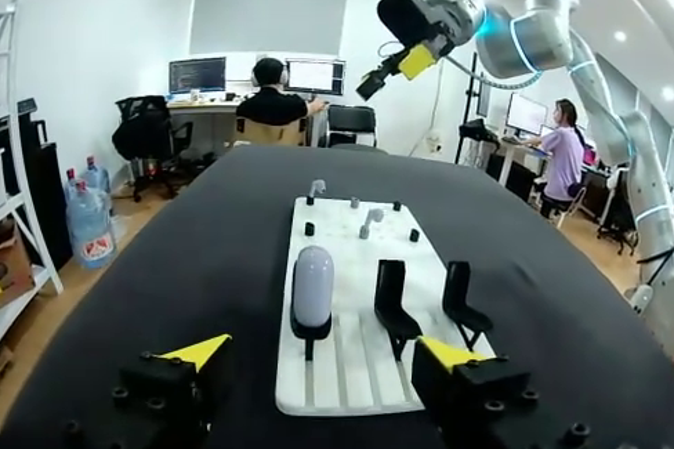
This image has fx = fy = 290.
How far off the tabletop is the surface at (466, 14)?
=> It's 31 cm up.
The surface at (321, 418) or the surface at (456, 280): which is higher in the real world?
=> It's the surface at (456, 280).
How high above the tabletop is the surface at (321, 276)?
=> Its height is 6 cm.
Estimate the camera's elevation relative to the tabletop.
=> It's 17 cm up.
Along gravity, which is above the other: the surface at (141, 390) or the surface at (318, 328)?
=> The surface at (141, 390) is higher.
